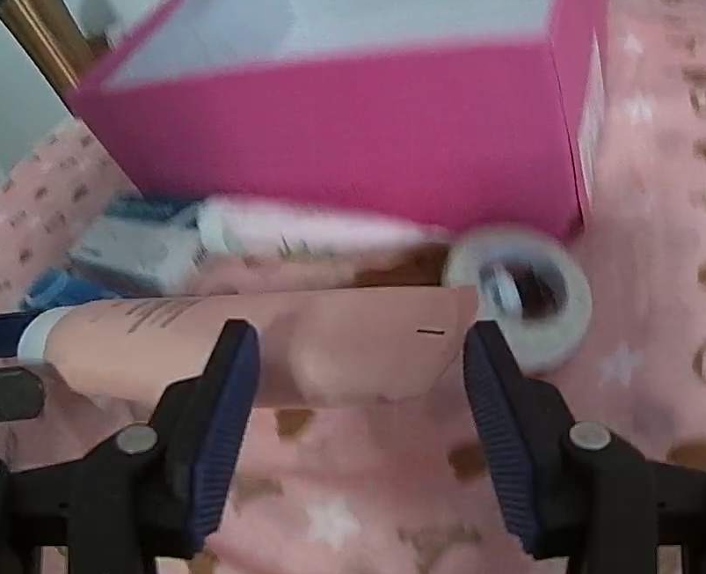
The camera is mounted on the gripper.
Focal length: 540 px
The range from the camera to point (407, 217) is 9.8 inches.
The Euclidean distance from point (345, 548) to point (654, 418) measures 4.6 inches.
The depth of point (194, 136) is 10.4 inches.
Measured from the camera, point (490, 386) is 3.9 inches away.
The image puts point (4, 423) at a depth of 10.9 inches.
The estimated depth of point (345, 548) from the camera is 7.0 inches.
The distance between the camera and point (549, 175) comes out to 7.6 inches.
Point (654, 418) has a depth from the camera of 6.5 inches.
